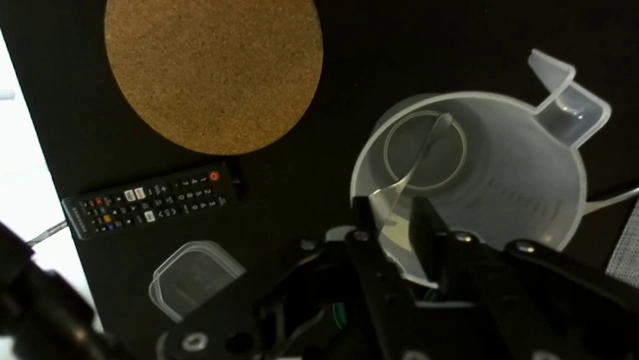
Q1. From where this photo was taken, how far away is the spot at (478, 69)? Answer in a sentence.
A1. That's 30.4 centimeters.

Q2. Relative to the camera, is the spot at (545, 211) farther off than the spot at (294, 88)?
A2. no

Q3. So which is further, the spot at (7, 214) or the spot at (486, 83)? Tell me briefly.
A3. Looks like the spot at (7, 214).

